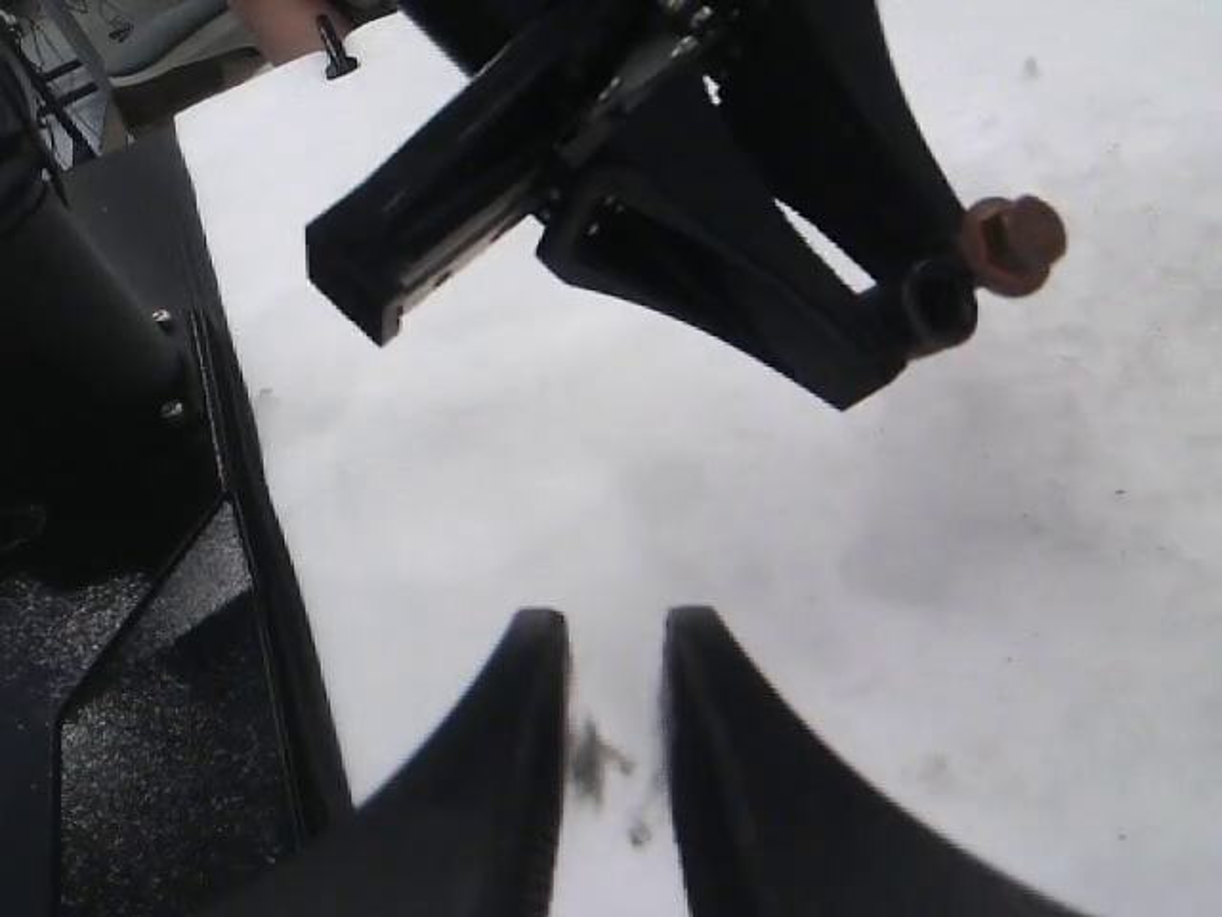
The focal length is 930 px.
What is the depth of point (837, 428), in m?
0.288
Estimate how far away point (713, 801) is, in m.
0.083
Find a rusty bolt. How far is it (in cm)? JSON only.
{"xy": [1012, 239], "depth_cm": 18.1}
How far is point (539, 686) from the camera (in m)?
0.094
